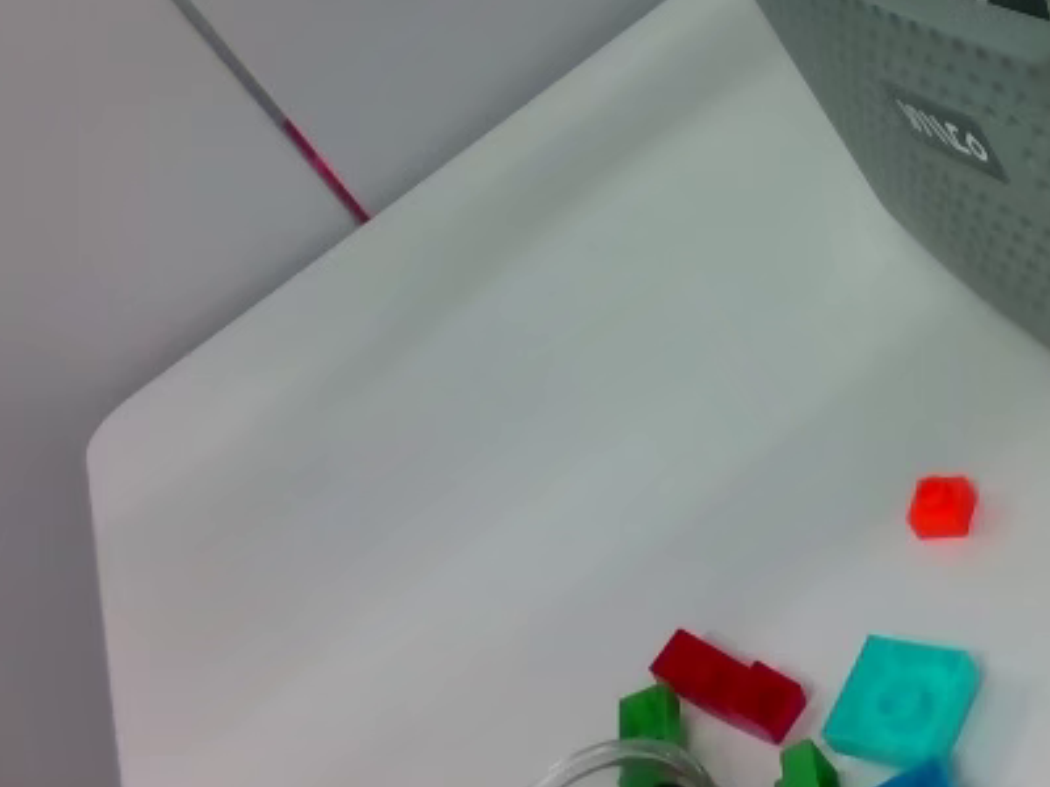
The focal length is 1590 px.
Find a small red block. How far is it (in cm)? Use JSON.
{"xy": [941, 504], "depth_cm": 46.0}
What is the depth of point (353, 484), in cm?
65.6
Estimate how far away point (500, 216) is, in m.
0.772
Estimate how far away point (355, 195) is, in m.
0.867
